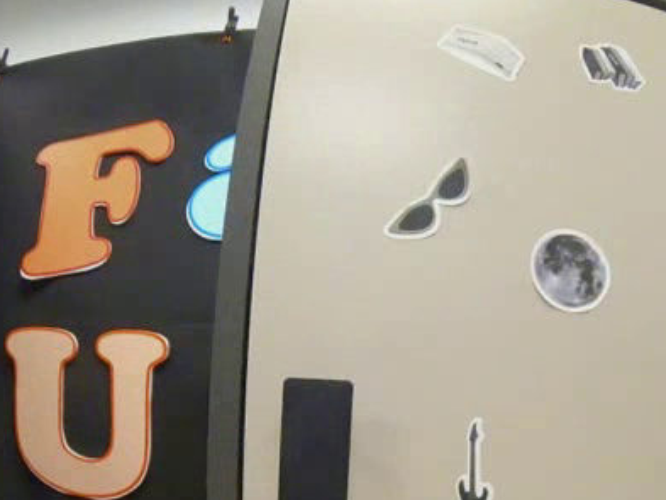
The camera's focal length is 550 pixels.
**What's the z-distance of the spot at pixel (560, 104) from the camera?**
about 31.2 cm

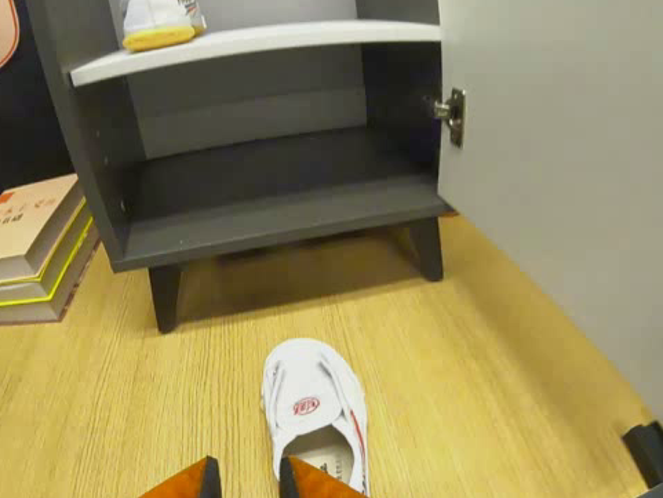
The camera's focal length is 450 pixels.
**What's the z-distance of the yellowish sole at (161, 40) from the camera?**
about 32.8 cm

